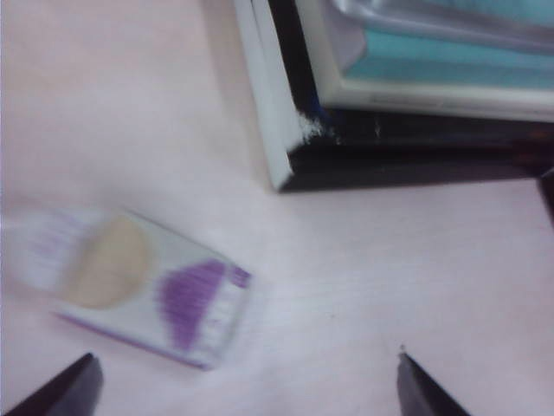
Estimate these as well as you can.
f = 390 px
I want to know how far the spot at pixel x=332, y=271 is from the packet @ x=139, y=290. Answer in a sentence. Taking depth into account, the spot at pixel x=332, y=271 and the packet @ x=139, y=290 are 0.123 metres apart.
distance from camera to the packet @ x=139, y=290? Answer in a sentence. The distance from the camera to the packet @ x=139, y=290 is 0.184 metres.
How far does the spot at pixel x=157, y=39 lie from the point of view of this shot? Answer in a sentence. The camera sees the spot at pixel x=157, y=39 at a depth of 0.262 metres.
